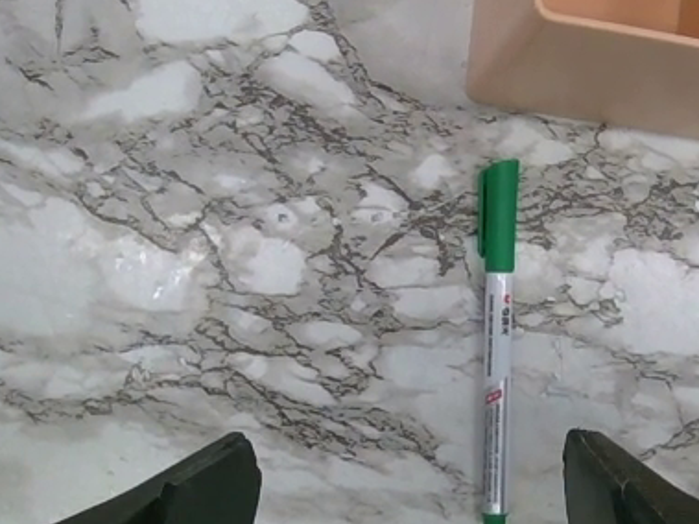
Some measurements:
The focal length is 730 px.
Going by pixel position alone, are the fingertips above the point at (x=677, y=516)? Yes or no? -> yes
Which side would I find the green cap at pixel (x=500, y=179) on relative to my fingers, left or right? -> right
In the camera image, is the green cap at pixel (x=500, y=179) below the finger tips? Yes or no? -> no
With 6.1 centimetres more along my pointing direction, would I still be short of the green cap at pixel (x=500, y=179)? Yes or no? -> yes
